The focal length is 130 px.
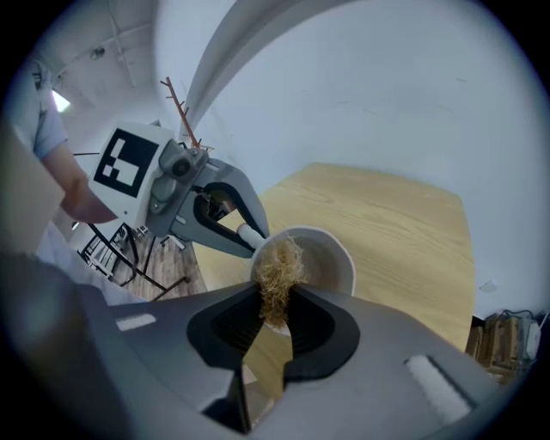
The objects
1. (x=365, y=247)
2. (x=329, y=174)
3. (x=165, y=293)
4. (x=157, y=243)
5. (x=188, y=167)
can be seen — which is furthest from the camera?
(x=157, y=243)

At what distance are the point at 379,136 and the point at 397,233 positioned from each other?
12.89 inches

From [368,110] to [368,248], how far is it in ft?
1.36

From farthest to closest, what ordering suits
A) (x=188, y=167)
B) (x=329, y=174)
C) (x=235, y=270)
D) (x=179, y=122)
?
(x=179, y=122)
(x=329, y=174)
(x=235, y=270)
(x=188, y=167)

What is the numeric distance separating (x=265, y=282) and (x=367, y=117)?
51.3 centimetres

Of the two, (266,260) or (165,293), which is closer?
(266,260)

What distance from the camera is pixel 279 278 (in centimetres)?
9.0

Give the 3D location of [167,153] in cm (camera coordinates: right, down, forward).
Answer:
(-10.6, -6.2, 9.5)

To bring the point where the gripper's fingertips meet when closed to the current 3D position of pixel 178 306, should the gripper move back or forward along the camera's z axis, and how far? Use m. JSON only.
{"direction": "back", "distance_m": 0.060}

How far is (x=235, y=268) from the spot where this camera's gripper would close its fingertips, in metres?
0.17

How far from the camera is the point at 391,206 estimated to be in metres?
0.25

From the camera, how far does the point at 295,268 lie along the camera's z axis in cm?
9.4

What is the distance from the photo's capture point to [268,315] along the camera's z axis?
0.09 metres

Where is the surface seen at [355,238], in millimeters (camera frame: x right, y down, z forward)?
(148, 40, 221)

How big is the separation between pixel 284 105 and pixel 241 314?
2.233ft

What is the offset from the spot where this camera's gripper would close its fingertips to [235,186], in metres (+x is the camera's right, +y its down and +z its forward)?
(-0.037, -0.086, 0.029)

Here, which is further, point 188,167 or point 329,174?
point 329,174

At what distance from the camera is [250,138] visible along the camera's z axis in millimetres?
776

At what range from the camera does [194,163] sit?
12.1cm

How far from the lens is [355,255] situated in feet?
0.64

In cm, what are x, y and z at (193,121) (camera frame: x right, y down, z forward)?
(-105.5, -122.1, 125.8)

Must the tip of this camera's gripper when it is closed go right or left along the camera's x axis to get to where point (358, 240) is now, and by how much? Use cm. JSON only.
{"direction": "right", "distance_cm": 15.9}

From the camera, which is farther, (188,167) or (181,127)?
(181,127)

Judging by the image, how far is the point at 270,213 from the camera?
35.9 centimetres

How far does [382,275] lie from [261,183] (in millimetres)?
1015

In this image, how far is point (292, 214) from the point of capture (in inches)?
12.90

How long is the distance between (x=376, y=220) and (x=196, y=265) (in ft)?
5.32
